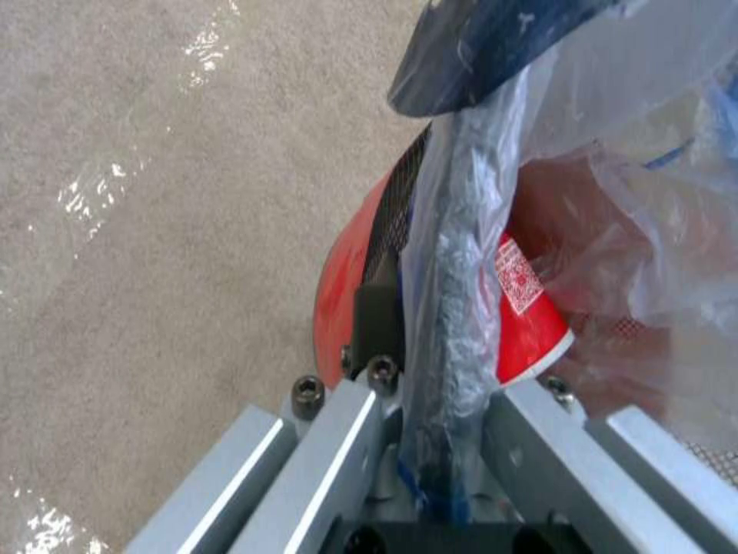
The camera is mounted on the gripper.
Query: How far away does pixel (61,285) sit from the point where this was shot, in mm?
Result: 333 mm
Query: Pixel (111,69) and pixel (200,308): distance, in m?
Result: 0.208 m
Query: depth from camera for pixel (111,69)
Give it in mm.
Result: 382 mm
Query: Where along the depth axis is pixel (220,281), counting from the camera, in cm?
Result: 38.3 cm
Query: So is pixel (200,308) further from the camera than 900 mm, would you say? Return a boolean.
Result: False
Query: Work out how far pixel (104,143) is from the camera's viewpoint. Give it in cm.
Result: 36.7 cm
